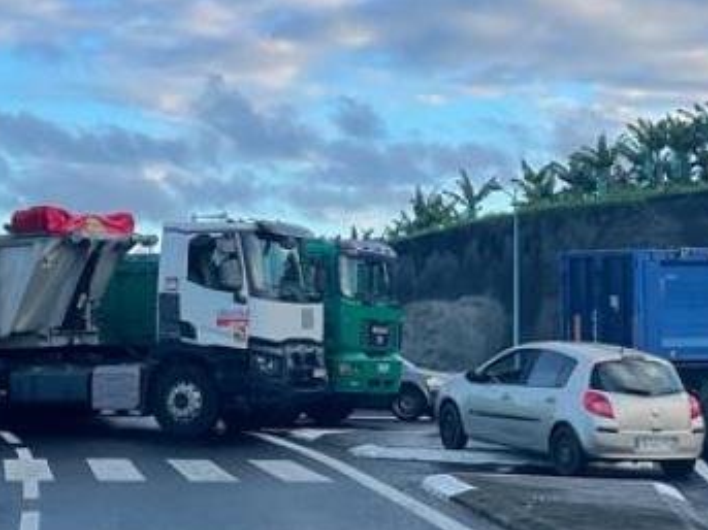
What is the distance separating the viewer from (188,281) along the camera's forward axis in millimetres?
26898

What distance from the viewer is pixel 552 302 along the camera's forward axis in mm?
62189

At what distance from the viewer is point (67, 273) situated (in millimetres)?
27994

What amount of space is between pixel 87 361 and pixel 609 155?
47459 mm

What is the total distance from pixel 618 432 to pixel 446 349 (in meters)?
42.0

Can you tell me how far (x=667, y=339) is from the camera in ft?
81.1

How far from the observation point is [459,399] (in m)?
24.4

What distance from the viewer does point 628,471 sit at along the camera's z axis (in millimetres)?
22267

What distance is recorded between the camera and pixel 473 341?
63.1 metres

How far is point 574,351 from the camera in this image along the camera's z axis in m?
22.0

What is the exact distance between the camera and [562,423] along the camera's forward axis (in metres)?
21.7

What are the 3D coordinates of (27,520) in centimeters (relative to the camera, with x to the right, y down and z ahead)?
(-278, 218, 1545)

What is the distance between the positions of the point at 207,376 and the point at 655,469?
288 inches

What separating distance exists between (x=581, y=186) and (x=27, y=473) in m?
54.8

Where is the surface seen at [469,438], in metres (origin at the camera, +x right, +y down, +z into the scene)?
(1.55, 2.32, 24.17)

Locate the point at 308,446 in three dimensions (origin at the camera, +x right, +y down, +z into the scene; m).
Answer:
(-0.64, 2.56, 25.52)
